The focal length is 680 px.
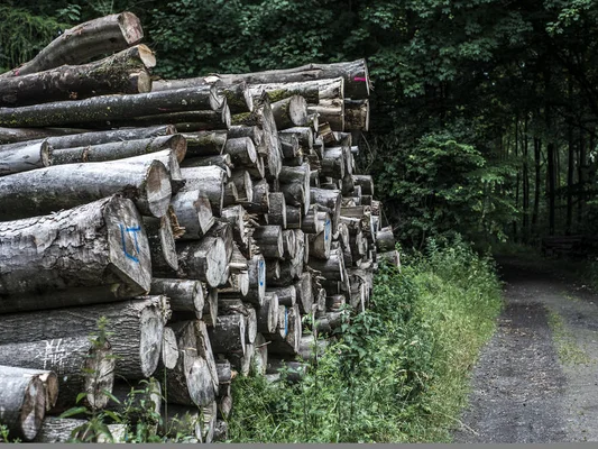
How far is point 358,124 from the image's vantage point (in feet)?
32.7

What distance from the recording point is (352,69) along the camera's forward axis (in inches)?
380

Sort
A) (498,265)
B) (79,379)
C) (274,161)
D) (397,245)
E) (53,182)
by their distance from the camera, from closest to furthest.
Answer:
(79,379)
(53,182)
(274,161)
(397,245)
(498,265)

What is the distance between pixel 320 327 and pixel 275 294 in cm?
181

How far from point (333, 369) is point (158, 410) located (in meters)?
2.41

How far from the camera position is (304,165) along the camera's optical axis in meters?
7.45

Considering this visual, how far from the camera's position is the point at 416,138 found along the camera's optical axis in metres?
17.7

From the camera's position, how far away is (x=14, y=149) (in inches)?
203

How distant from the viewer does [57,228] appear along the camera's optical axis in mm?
3793

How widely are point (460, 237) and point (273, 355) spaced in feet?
33.2

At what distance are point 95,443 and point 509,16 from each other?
1616 cm

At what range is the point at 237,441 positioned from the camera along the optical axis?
16.6 ft

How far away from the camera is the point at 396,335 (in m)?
7.96

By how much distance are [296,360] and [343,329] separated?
0.57 m

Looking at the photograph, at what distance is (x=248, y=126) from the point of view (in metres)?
6.39

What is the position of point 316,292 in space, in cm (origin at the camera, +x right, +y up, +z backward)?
(21, -80, -792)

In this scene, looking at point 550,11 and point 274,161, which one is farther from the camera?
point 550,11

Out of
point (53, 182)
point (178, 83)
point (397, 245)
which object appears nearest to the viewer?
point (53, 182)

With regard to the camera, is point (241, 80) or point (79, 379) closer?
point (79, 379)

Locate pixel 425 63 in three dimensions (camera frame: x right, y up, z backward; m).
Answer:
(3.18, 4.04, -16.90)

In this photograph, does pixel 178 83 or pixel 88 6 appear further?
pixel 88 6

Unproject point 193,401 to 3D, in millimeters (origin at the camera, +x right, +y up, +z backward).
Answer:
(-713, -1195, -4576)

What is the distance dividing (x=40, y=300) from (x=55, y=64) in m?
4.85
